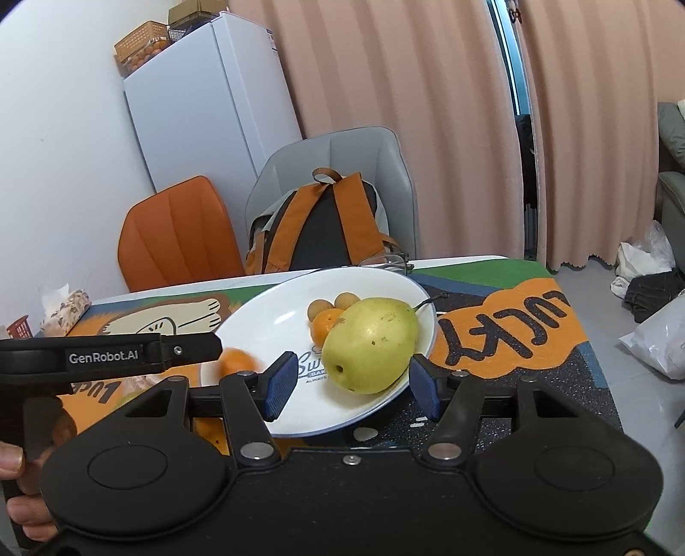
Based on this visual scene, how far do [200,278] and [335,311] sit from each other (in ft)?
3.160

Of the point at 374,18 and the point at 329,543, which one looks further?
the point at 374,18

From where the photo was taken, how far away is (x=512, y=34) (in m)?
0.930

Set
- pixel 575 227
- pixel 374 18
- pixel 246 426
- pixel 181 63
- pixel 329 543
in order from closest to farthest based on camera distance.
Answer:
pixel 329 543 → pixel 246 426 → pixel 181 63 → pixel 374 18 → pixel 575 227

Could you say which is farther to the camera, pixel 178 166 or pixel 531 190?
pixel 531 190

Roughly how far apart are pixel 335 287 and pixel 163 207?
3.273ft

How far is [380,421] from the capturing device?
21.5cm

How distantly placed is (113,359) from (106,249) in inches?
43.94

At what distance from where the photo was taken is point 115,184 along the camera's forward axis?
0.924 metres

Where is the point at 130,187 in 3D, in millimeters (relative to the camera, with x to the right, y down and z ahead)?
(-869, -374, 995)

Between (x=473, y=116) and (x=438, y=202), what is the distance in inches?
17.01

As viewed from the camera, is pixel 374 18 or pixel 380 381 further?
pixel 374 18

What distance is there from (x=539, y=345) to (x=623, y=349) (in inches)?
45.26

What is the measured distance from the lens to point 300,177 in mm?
806

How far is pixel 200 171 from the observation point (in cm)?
102.6

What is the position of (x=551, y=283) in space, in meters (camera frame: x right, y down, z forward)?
(0.214, 0.001, 0.296)

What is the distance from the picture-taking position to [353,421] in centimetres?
17.6

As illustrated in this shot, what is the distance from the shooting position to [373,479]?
0.050 meters

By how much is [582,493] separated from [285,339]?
0.974 feet

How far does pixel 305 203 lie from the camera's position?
716 mm

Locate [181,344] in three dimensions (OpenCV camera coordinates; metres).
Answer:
(-0.088, 0.032, 0.147)

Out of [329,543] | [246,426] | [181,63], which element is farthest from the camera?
[181,63]

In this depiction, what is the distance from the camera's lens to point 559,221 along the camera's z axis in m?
1.273
